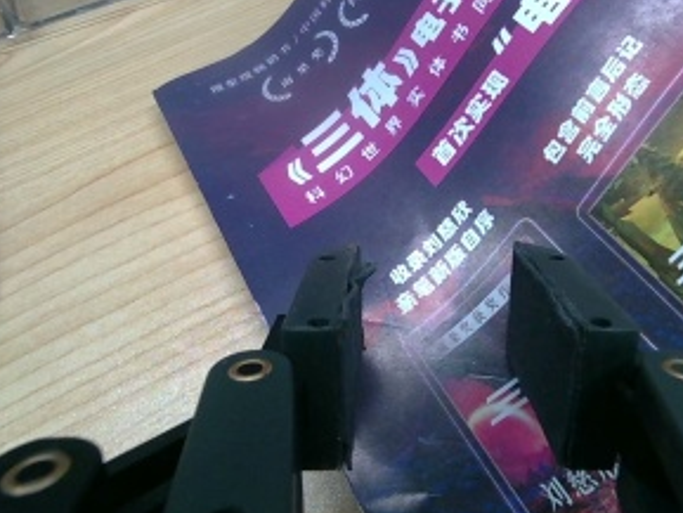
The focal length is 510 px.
### Check which of the purple cover at 596,152 and the spot at 93,294 is farther from the camera.
[A] the purple cover at 596,152
[B] the spot at 93,294
B

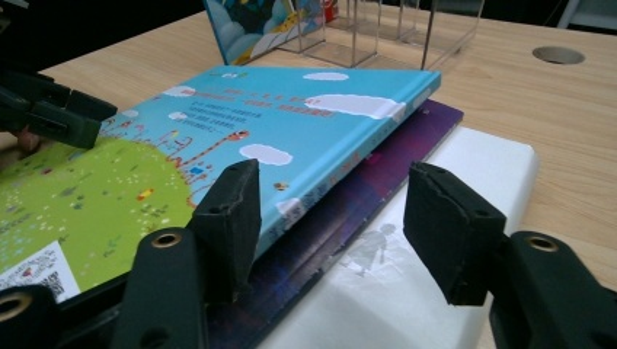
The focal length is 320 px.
### Check which of the purple book at 364,197 and the white book at 494,156 is farther from the camera.
[A] the purple book
[B] the white book
B

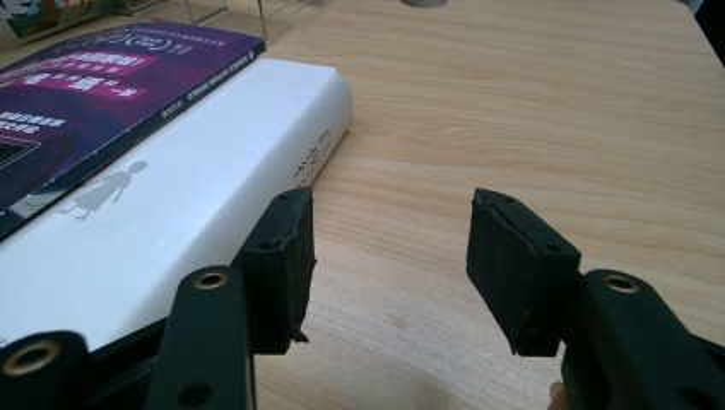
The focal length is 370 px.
### Check which of the spot at 390,388 and the spot at 465,53 is farther from the camera.
[A] the spot at 465,53
[B] the spot at 390,388
A

